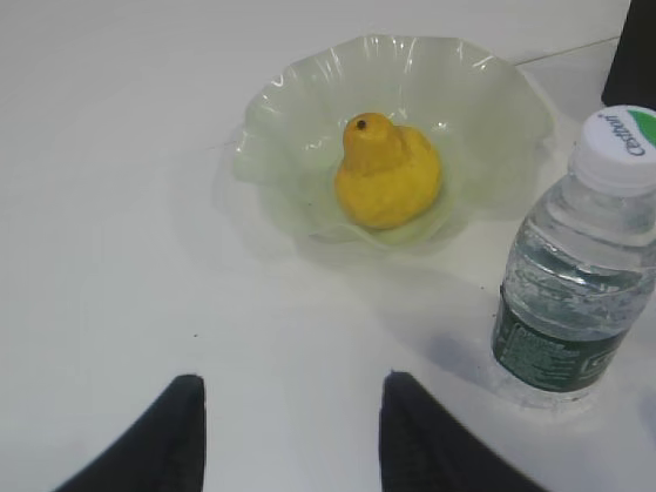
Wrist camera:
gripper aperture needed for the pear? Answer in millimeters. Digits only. 69
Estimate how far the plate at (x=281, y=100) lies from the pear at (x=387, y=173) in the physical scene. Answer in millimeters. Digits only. 130
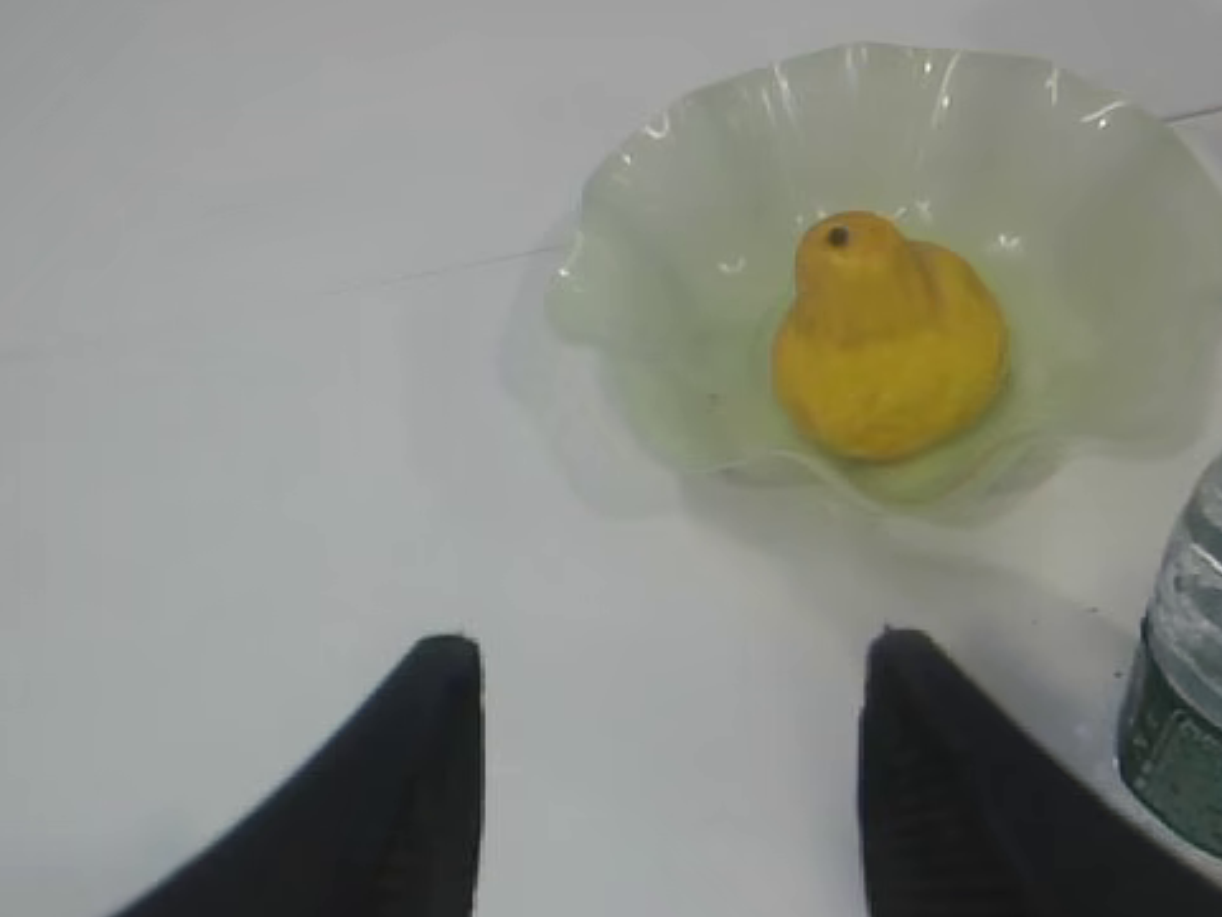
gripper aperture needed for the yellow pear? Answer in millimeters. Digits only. 71
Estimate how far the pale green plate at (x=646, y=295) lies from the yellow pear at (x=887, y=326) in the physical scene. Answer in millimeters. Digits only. 107
